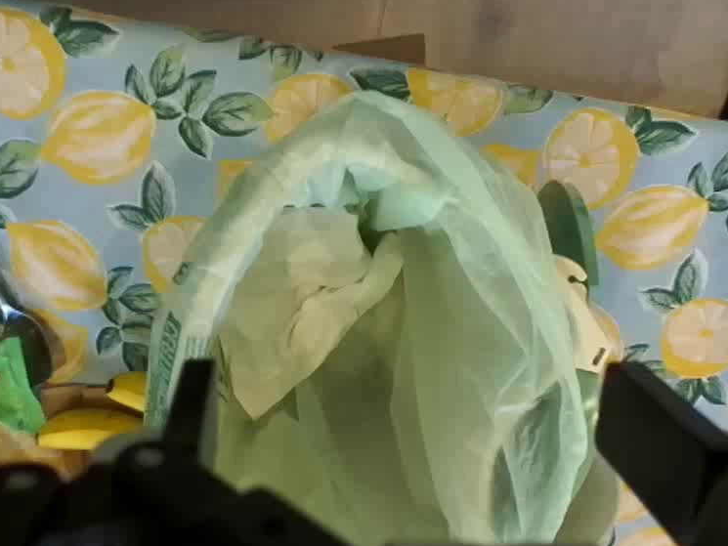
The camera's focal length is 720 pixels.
Which of the spot at (188, 525) and the pale-green plastic liner at (490, 379) is at the front, depth-wise?
Answer: spot at (188, 525)
Which of the spot at (320, 326) and the spot at (535, 273) is at the front, depth-wise?
Answer: spot at (535, 273)
Which of the spot at (122, 202) and the spot at (677, 18) is at the front, depth-wise?
Answer: spot at (122, 202)
Which of the spot at (410, 290) and the spot at (615, 397) is at the front, depth-wise?
Answer: spot at (615, 397)
Length of the straight line joining the pale-green plastic liner at (490, 379) and the spot at (677, 18) (centimeters)? Round it. Leave out the unit.
Answer: 124
The spot at (188, 525) to the spot at (320, 326), how far (centimeters)? Round it. Leave out the unit.
Answer: 45
